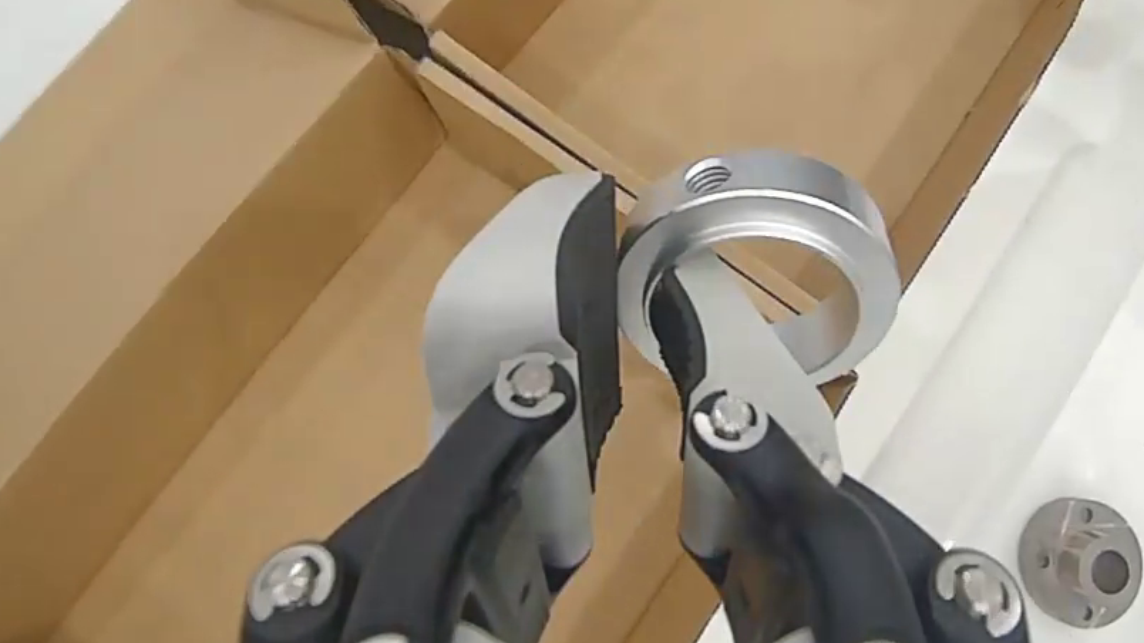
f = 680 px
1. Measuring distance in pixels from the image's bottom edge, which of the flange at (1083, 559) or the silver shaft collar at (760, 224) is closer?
the flange
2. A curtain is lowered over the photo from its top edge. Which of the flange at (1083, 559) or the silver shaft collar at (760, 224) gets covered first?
the silver shaft collar
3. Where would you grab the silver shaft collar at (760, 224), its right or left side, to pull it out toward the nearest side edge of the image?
right
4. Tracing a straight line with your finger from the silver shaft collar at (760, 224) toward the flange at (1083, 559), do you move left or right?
right
